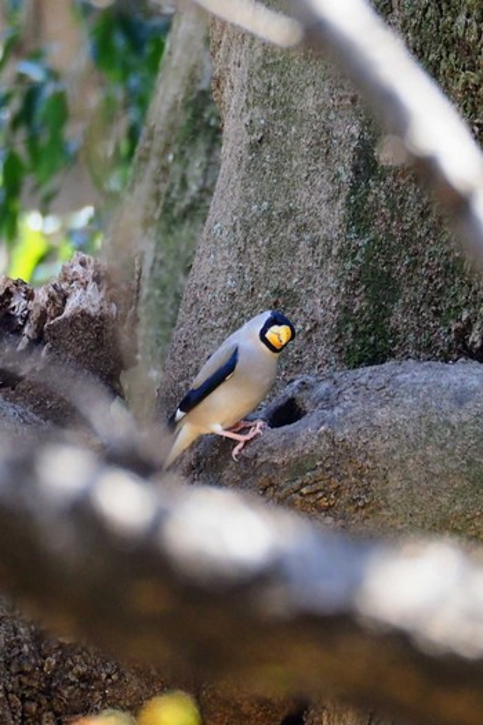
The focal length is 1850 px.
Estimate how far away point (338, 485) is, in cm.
158.4
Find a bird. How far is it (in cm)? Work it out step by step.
Location: (232, 385)
Opposite edges: (166, 467), (283, 314)
Size in the image = √((283 - 166)² + (467 - 314)²) = 193 px
Physical size ≈ 19.0 cm
Depth = focal length · physical size / size in the image = 1850 · 19.0 / 193 = 182.1 cm
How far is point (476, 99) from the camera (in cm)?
179.3
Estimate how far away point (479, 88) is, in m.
1.792
